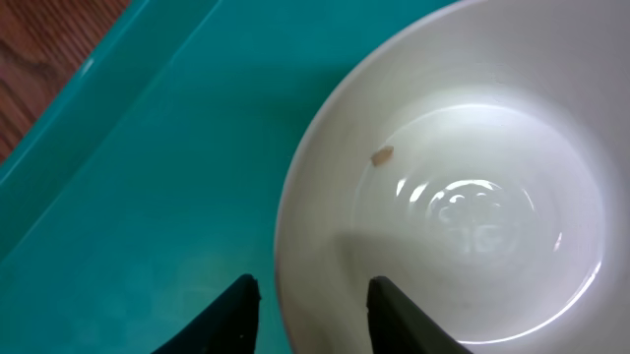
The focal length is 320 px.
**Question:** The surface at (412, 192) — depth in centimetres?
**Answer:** The surface at (412, 192) sits about 10.7 cm away.

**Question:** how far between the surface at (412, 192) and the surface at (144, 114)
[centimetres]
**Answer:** That's roughly 10.8 cm.

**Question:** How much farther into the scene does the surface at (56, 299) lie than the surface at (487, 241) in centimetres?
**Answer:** The gap is 2.8 cm.

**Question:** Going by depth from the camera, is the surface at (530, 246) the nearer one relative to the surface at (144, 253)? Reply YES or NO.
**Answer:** YES

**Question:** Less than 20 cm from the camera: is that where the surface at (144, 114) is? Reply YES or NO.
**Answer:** YES

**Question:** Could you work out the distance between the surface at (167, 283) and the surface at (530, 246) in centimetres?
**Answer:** Estimated: 13.6 cm.

